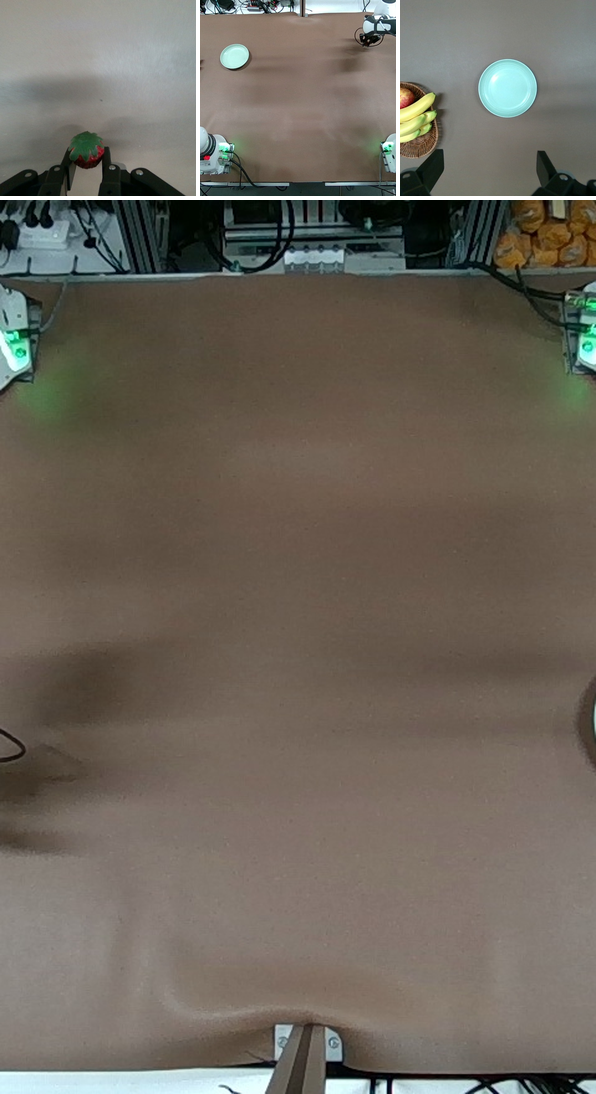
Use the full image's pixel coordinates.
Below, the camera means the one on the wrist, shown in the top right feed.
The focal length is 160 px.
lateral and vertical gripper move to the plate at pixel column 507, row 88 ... Right: 3.4 cm, up: 6.9 cm
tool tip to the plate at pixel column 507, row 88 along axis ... 40.0 cm
